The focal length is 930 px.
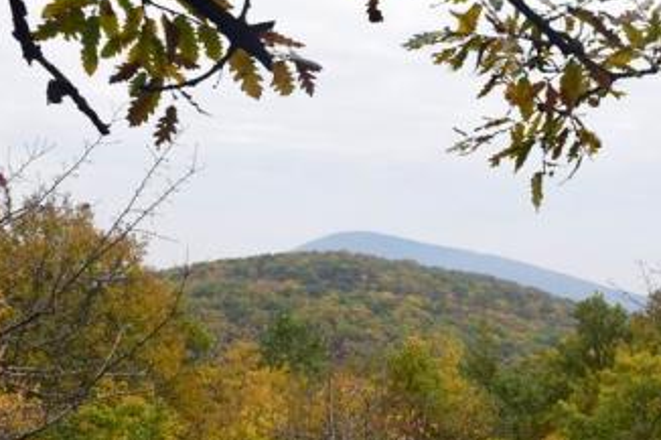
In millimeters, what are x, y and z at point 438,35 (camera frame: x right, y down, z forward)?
(242, -401, 2060)

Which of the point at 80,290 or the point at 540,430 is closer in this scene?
the point at 80,290

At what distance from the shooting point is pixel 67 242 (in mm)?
6078

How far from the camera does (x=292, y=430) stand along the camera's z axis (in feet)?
30.5

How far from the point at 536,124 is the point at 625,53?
0.32 m

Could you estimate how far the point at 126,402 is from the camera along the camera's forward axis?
68.5 feet

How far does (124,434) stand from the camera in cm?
2079

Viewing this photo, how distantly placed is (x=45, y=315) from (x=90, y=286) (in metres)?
0.34

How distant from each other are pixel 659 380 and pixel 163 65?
3365 centimetres

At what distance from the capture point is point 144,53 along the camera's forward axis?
2.00 meters

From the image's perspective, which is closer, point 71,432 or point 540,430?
point 71,432

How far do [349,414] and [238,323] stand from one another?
227 feet

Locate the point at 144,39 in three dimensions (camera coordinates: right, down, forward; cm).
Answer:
(-36, -36, 200)

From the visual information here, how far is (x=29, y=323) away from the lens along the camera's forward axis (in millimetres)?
4989

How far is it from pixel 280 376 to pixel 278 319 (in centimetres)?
1625

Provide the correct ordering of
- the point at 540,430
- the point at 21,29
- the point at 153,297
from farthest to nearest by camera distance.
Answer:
the point at 540,430 > the point at 153,297 > the point at 21,29

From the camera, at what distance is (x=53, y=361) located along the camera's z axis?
19.5 feet

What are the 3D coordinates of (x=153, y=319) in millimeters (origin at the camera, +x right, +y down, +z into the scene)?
(-4471, 2608, 24802)

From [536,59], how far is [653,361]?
33.9 m

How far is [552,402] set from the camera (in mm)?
44113

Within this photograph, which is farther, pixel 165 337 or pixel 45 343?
pixel 165 337

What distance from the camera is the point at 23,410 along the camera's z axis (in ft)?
38.4

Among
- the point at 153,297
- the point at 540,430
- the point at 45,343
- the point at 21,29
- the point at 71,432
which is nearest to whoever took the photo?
the point at 21,29
